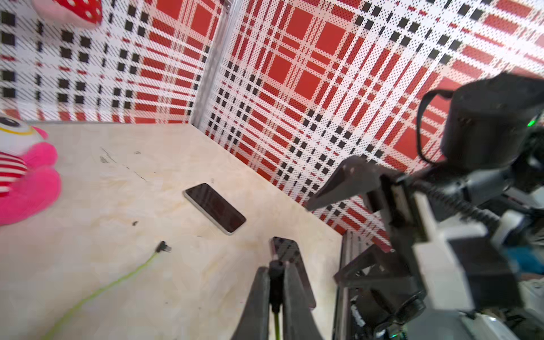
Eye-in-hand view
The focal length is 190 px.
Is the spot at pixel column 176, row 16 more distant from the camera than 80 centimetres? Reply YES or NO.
NO

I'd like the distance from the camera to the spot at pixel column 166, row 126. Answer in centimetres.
67.0 centimetres

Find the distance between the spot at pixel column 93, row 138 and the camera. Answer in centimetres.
45.1 centimetres

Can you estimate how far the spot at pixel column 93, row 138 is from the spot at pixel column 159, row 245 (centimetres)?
33.1 centimetres

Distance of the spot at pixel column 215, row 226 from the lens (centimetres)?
40.9 centimetres

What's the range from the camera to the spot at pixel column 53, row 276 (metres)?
0.228 metres

